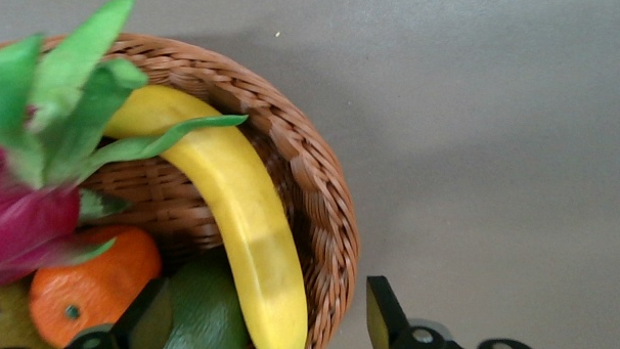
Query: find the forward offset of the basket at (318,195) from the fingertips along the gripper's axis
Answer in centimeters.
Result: 6.3 centimeters
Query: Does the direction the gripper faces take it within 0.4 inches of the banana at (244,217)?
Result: no
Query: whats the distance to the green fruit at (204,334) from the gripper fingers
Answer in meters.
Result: 0.085 meters
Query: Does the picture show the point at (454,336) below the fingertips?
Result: yes
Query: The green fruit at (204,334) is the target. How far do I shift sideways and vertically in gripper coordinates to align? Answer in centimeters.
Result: 4.0 centimeters left, then 5.3 centimeters down
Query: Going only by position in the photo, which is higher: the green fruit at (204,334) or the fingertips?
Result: the fingertips
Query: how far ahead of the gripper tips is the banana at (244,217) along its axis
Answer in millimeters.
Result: 59 millimeters
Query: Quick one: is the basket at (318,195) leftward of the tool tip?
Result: no
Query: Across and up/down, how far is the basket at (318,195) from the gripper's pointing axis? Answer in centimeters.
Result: 2.5 centimeters right, then 2.4 centimeters up
